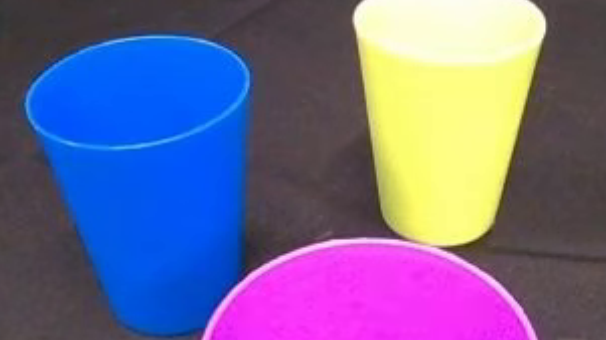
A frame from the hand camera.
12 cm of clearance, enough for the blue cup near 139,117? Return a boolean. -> True
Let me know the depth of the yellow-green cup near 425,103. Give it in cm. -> I'd estimate 24.9 cm.
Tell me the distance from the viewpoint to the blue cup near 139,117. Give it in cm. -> Roughly 26.7 cm from the viewpoint.
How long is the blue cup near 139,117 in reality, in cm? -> Estimated 9.3 cm.
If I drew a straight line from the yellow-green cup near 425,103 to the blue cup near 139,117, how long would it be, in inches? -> roughly 3.8 in
